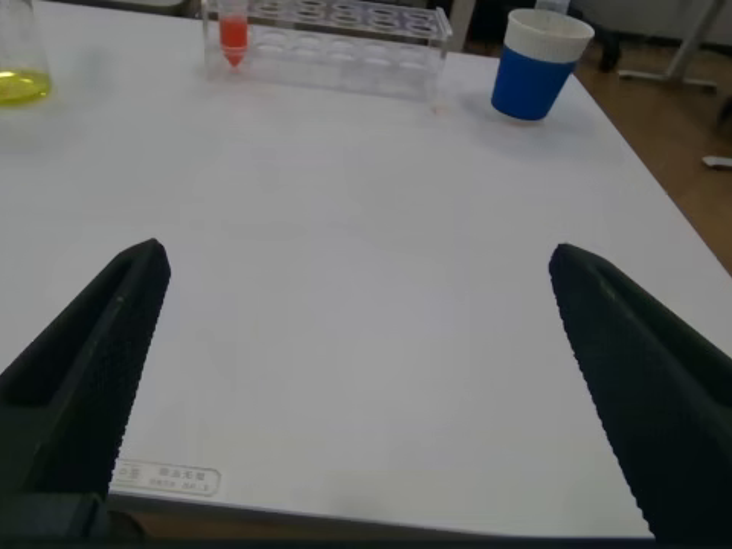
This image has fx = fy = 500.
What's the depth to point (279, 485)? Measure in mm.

Around 218 millimetres.

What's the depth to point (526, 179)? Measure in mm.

Around 444 millimetres.

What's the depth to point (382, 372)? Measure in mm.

Around 272 millimetres.

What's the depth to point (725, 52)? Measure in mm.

Around 3490 millimetres.

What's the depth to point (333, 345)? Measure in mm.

Around 279 millimetres.

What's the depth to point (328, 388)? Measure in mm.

Around 259 millimetres.

